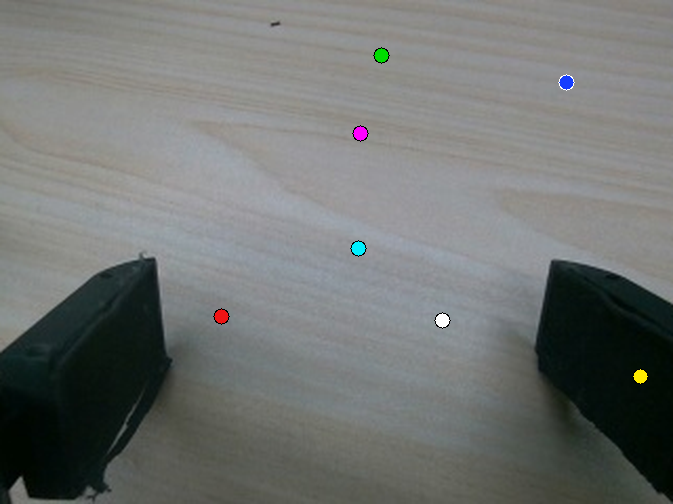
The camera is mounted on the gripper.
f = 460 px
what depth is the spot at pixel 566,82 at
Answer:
around 146 millimeters
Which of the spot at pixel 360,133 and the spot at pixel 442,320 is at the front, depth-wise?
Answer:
the spot at pixel 442,320
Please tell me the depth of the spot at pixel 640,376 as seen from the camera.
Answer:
around 69 millimeters
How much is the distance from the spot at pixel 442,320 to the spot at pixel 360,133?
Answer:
around 59 millimeters
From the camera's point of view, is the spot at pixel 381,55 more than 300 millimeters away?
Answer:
no
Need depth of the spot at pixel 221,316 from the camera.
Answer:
around 104 millimeters
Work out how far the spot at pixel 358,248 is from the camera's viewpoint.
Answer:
around 114 millimeters
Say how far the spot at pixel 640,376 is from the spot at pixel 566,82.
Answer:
around 108 millimeters
